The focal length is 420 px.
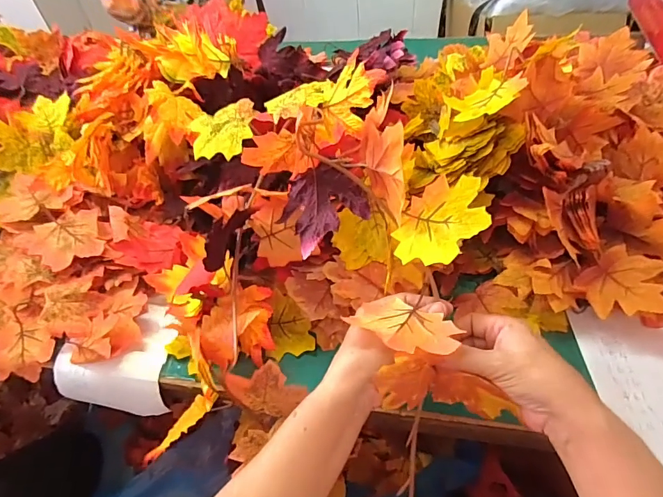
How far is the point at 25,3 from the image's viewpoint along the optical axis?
2211mm

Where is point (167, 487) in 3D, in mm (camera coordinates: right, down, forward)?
(-313, 459, 784)

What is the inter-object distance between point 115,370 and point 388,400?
33.8 cm

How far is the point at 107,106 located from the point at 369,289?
453mm

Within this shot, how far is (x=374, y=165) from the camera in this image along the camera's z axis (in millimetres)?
376

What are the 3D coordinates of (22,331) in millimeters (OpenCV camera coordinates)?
(-388, 106, 527)

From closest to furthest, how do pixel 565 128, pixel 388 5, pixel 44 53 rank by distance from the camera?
pixel 565 128 < pixel 44 53 < pixel 388 5

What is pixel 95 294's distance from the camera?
523 millimetres

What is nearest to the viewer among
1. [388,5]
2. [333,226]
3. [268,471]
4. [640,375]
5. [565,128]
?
[268,471]

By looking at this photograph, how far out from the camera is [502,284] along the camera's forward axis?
48.8 centimetres

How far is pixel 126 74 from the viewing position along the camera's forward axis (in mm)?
592

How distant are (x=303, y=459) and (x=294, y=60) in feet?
2.103

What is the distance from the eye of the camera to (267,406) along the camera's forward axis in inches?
18.18

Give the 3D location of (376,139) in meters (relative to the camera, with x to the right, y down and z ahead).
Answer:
(0.040, -0.095, 0.368)

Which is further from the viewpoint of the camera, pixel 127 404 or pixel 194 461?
pixel 194 461

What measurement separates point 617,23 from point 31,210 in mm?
1549

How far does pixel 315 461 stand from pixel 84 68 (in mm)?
870

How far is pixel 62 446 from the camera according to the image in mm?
901

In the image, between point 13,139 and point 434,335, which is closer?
point 434,335

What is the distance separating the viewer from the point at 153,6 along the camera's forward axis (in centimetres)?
142.6

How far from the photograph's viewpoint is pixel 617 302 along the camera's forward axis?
17.17 inches

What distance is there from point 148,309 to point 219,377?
0.191 meters

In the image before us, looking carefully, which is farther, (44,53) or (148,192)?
(44,53)
